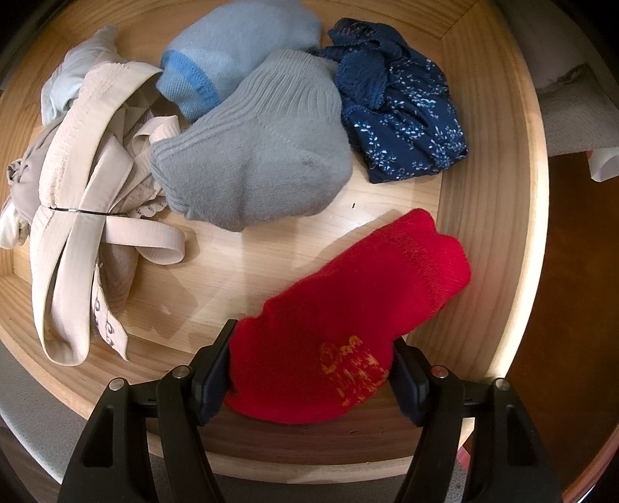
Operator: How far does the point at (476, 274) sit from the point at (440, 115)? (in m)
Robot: roughly 0.091 m
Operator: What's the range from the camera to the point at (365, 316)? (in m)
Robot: roughly 0.090 m
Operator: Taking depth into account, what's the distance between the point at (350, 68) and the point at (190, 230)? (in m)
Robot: roughly 0.136 m
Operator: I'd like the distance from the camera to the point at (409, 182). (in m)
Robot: roughly 0.146 m
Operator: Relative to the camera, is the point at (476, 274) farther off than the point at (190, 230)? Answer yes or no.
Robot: no
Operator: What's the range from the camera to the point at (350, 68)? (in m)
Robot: roughly 0.096 m
